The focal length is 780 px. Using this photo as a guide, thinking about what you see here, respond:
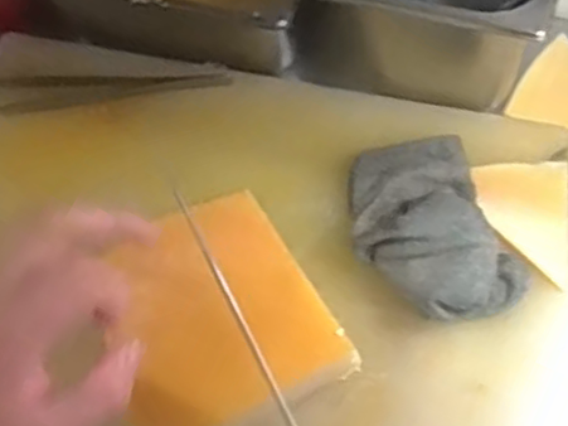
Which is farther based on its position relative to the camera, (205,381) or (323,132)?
(323,132)

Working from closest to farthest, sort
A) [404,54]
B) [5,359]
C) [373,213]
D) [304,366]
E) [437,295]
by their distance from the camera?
1. [5,359]
2. [304,366]
3. [437,295]
4. [373,213]
5. [404,54]

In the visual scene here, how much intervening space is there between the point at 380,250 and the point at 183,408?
186 millimetres

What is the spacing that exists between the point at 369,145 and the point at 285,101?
0.090 meters

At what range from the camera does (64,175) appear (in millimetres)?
662

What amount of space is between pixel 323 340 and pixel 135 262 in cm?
12.7

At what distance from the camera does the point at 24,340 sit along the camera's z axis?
34.1cm

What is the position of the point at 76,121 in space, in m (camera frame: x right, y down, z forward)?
(-0.172, -0.076, 0.699)

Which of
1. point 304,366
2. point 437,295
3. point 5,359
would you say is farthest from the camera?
point 437,295

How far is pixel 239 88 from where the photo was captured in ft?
2.277

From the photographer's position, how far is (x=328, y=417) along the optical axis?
1.790 feet

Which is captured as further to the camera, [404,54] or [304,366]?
[404,54]

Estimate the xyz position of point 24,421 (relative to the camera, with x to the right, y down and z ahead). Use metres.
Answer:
(-0.106, 0.087, 0.340)

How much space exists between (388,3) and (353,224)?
164 mm

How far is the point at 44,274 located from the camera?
1.129ft

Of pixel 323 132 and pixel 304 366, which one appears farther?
pixel 323 132

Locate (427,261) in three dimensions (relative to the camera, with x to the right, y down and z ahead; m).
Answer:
(0.101, 0.034, 0.537)

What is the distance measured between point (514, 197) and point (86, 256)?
0.352 metres

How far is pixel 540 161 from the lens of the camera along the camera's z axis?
600mm

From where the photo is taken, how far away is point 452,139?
616 millimetres

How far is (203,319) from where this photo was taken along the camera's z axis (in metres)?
0.473

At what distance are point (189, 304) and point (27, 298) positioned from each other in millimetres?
145

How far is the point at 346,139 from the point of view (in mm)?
640
